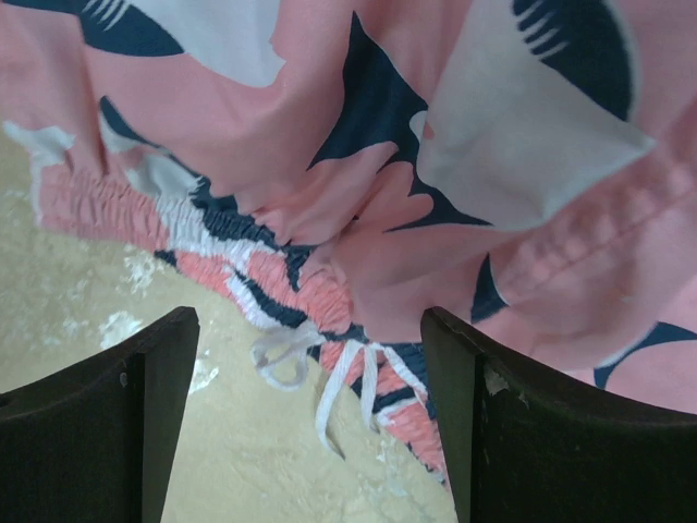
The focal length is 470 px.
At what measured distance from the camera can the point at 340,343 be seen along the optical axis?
0.725 feet

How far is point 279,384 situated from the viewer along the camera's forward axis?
0.769ft

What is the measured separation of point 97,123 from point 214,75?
45 mm

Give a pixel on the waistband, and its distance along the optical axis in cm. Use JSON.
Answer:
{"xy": [281, 278], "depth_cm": 19.1}

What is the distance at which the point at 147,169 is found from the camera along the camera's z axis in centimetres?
15.6

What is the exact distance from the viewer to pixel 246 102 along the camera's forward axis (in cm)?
13.5

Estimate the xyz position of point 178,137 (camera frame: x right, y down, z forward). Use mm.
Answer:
(-52, -38, 142)

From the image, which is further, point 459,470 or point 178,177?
point 178,177

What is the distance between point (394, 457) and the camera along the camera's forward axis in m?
0.253

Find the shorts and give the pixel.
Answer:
[520, 208]

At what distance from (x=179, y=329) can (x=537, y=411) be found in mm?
89

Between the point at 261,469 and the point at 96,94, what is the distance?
0.658 ft

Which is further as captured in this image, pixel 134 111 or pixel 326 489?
pixel 326 489

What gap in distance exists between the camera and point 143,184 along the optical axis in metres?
0.161

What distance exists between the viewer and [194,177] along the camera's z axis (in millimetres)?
156

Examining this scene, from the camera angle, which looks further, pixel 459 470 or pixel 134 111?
pixel 134 111

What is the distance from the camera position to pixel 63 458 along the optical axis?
0.067m

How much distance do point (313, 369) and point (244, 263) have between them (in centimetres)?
7.1

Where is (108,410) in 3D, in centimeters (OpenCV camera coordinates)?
(-4.4, 2.7, 8.2)
